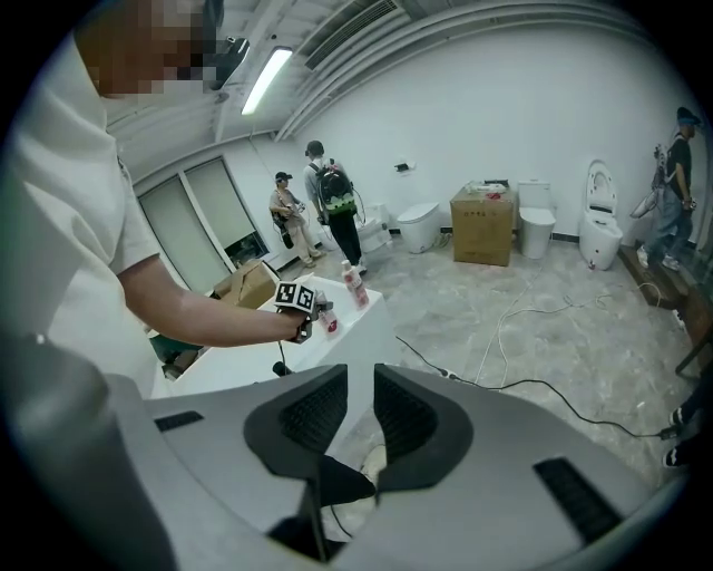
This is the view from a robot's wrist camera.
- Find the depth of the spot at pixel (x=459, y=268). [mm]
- roughly 1564 millimeters
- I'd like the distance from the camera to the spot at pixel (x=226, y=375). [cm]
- roughly 76.5 centimeters
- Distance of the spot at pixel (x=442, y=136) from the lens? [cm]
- roughly 154.1 centimeters
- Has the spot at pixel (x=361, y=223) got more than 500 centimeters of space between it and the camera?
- nope
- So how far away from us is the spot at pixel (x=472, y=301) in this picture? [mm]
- roughly 1186 millimeters
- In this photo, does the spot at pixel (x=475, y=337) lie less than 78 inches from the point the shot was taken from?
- yep
